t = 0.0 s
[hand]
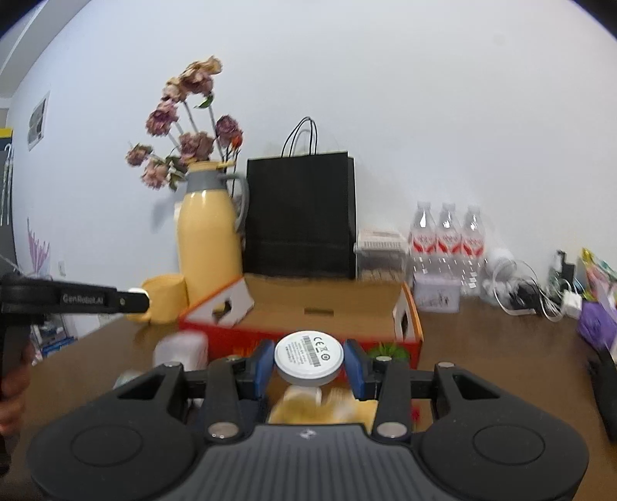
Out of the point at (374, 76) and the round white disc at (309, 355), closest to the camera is the round white disc at (309, 355).
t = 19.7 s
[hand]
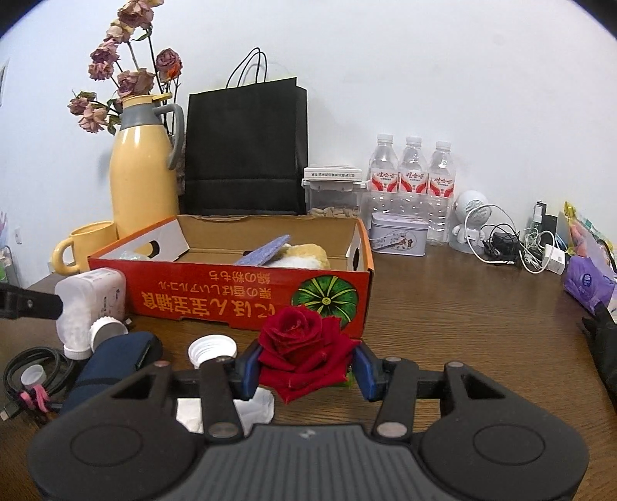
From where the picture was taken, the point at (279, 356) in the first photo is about 132 mm away.
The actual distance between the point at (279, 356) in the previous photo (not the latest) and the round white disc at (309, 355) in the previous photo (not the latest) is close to 14 mm.
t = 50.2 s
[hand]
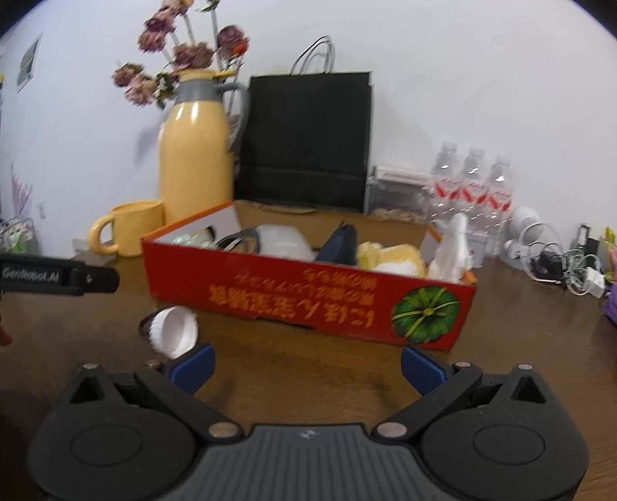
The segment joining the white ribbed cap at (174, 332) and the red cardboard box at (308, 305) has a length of 117 mm.
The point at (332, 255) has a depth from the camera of 249 mm.
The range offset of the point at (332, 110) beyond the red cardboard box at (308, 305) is 210 mm.
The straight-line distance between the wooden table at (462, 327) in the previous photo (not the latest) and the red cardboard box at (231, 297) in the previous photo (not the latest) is 250 mm.
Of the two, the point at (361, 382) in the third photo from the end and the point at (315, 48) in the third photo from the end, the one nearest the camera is the point at (361, 382) in the third photo from the end.
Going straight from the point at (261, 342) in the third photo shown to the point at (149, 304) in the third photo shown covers 144 mm.
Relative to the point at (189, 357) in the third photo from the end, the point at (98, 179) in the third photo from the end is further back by 663 mm.
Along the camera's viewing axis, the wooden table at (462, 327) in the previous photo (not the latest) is 286 mm out.
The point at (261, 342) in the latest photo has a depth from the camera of 243 mm.
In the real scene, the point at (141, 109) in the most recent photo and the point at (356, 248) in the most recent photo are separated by 846 mm, point to point.
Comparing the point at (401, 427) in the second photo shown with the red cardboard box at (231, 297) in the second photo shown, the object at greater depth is the red cardboard box at (231, 297) in the second photo shown.
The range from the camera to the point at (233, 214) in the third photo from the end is 581 mm.
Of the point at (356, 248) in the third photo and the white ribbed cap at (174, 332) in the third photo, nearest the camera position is the white ribbed cap at (174, 332) in the third photo.
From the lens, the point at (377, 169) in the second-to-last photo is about 542 mm away.
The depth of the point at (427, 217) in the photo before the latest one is 561 mm.
